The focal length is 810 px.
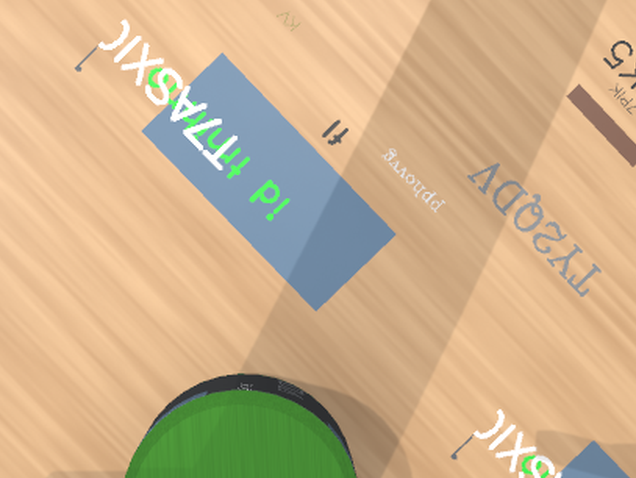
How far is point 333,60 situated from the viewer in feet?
1.022

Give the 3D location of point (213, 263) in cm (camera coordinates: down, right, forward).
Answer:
(0.9, -4.1, 31.4)

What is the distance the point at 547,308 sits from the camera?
0.320 metres

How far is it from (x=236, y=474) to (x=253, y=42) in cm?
16.0

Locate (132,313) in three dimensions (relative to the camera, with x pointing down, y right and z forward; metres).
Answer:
(0.029, -0.072, 0.314)

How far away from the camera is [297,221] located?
12.37 inches

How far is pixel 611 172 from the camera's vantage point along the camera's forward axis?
31.8 centimetres

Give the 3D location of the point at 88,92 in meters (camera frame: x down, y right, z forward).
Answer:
(-0.056, -0.088, 0.309)

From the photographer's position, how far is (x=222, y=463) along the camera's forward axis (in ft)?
0.928

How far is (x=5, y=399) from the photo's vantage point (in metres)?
0.314

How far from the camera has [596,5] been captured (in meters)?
0.314

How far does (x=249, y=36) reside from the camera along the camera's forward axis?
0.310 meters

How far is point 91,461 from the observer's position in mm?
316
